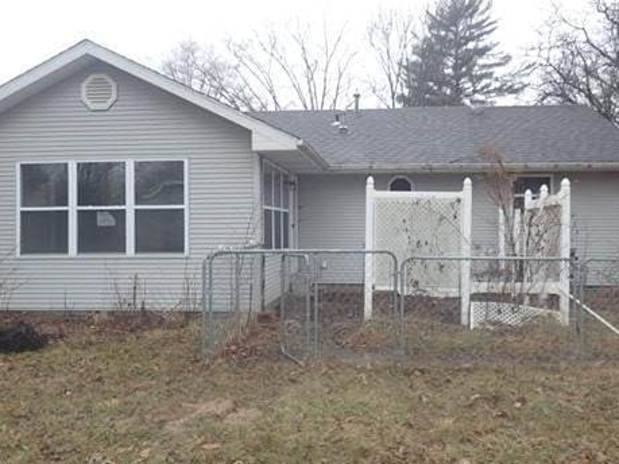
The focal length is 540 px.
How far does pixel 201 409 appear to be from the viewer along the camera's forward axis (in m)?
4.50

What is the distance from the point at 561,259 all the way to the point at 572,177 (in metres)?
7.56

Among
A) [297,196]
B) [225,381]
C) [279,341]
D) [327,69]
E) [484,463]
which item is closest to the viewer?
[484,463]

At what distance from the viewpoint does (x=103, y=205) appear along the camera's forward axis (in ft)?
28.3

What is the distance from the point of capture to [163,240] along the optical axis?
339 inches

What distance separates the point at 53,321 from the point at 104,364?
275 cm

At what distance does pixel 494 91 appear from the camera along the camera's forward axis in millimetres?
28988

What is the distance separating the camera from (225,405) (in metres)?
4.56

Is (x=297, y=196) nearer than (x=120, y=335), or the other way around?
(x=120, y=335)

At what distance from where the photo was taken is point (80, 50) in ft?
26.7

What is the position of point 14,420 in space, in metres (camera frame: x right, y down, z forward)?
(-2.32, 1.48, 4.36)

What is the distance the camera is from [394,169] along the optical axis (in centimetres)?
1195

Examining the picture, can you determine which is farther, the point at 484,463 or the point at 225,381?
the point at 225,381

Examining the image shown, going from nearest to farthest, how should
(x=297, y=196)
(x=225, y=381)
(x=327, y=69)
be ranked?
(x=225, y=381) → (x=297, y=196) → (x=327, y=69)

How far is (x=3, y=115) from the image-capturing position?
878cm

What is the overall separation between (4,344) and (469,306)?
569 cm

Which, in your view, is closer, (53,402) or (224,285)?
(53,402)

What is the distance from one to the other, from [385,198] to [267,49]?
2527 cm

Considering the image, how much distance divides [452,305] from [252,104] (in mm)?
24848

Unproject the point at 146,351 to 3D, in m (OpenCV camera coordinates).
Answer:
(-1.89, 1.39, 6.39)

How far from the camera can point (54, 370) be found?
18.8ft

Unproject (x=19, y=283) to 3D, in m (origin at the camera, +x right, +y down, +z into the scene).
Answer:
(-4.64, 0.83, 8.84)

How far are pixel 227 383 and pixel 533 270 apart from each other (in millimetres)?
4580
